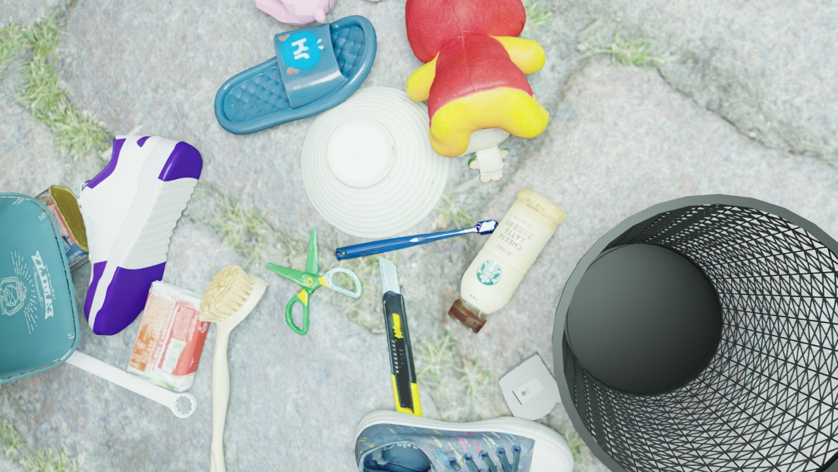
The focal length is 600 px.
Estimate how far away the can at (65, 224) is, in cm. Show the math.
Edges: (50, 186), (86, 261)
Real size parallel to the image plane ≈ 10.2 cm
Size in pixels = sqrt((86 - 50)^2 + (261 - 186)^2) = 83 px
Distance = focal length * real size / size in pixels = 600 * 10.2 / 83 = 73.7 cm
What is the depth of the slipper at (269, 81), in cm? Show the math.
Edges: (214, 99), (376, 51)
Real size parallel to the image plane ≈ 19.1 cm
Size in pixels = sqrt((376 - 214)^2 + (99 - 51)^2) = 169 px
Distance = focal length * real size / size in pixels = 600 * 19.1 / 169 = 67.8 cm
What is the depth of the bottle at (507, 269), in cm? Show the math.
Edges: (546, 198), (461, 324)
Real size parallel to the image plane ≈ 16.4 cm
Size in pixels = sqrt((546 - 461)^2 + (324 - 198)^2) = 152 px
Distance = focal length * real size / size in pixels = 600 * 16.4 / 152 = 64.7 cm
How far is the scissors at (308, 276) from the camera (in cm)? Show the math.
Edges: (287, 324), (355, 273)
Real size parallel to the image plane ≈ 9.8 cm
Size in pixels = sqrt((355 - 287)^2 + (324 - 273)^2) = 85 px
Distance = focal length * real size / size in pixels = 600 * 9.8 / 85 = 69.2 cm
